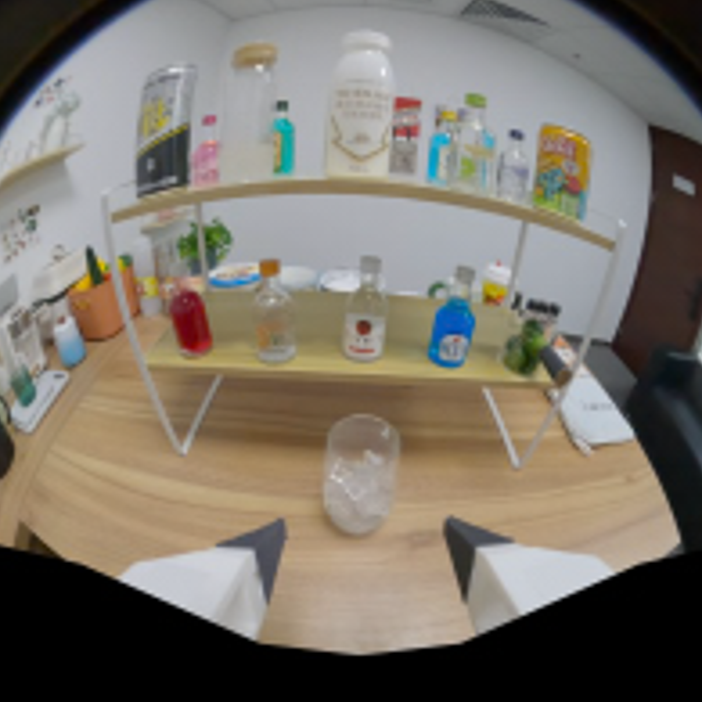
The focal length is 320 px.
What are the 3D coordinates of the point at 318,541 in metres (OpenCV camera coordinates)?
(-0.037, 0.206, 0.295)

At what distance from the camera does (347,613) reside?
22.4 centimetres

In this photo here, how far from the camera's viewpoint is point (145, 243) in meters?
0.64

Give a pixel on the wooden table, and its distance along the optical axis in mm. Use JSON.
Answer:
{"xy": [174, 480], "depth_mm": 342}

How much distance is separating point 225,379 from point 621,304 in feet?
10.49

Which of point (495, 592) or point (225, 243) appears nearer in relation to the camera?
point (495, 592)

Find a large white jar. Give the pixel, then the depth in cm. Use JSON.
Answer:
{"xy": [361, 106], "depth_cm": 17.8}

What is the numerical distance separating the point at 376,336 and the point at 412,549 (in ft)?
0.76

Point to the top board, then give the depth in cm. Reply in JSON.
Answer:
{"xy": [372, 192], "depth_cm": 20.5}

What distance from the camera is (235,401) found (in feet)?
1.58

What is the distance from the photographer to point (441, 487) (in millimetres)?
359

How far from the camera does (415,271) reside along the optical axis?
2.08 m

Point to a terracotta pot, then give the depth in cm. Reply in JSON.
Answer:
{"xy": [95, 304], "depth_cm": 56.3}

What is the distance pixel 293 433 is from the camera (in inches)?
16.96

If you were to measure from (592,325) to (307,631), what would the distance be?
413 millimetres

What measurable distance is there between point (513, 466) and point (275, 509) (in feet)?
1.07

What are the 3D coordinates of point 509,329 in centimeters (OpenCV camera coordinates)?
(16.6, -2.5, 30.2)

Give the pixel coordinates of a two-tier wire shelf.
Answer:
[343,354]

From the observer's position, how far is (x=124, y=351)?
0.59m

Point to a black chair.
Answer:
(700,441)

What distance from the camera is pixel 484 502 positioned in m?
0.34

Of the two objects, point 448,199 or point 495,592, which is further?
point 448,199

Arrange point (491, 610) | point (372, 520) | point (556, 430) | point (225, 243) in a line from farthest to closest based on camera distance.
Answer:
point (225, 243)
point (556, 430)
point (372, 520)
point (491, 610)
